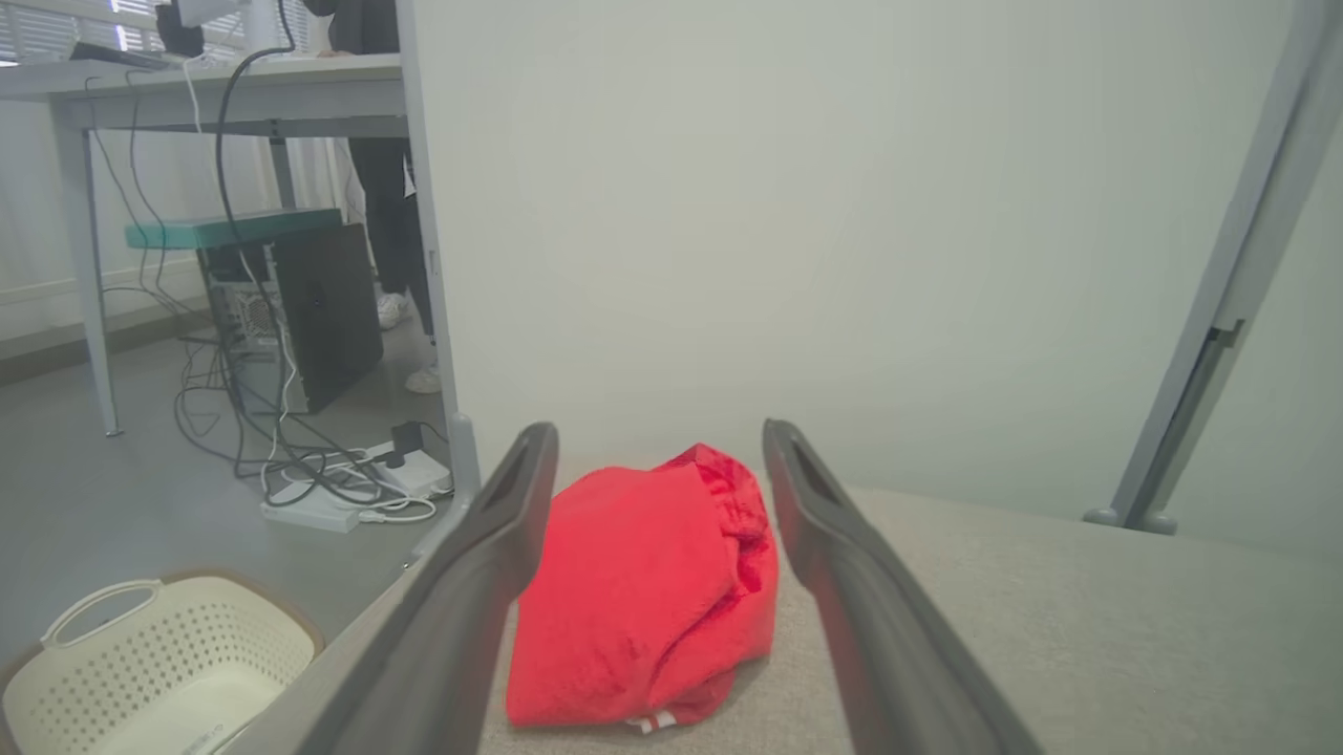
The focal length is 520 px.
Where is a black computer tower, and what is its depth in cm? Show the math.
Pixel: (310, 265)
Endpoints: (279, 234), (313, 412)
Apparent span = √((313 - 279)² + (412 - 234)²) = 181 px
Physical span ≈ 47.4 cm
Distance = focal length × physical span / apparent span = 520 × 47.4 / 181 = 136.2 cm
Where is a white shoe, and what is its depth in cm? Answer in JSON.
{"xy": [422, 384], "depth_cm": 156.2}
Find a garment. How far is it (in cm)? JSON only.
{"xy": [645, 604], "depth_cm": 24.6}
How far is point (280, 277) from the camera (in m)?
1.215
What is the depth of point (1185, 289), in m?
0.550
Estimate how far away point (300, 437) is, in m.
1.277
